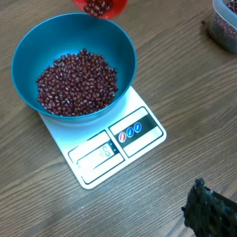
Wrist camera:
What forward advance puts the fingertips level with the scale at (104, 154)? Roughly 7.6 inches.
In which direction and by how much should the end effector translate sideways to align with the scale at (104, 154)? 0.9 inches to the right.
